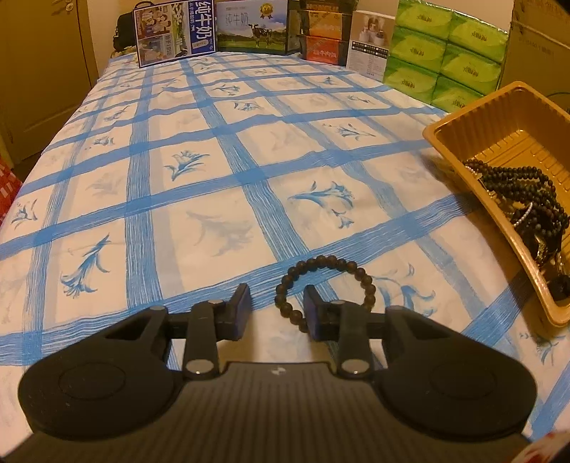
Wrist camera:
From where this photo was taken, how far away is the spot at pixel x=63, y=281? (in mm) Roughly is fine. 161
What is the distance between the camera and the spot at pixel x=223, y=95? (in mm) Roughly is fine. 426
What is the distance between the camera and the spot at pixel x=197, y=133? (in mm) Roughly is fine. 322
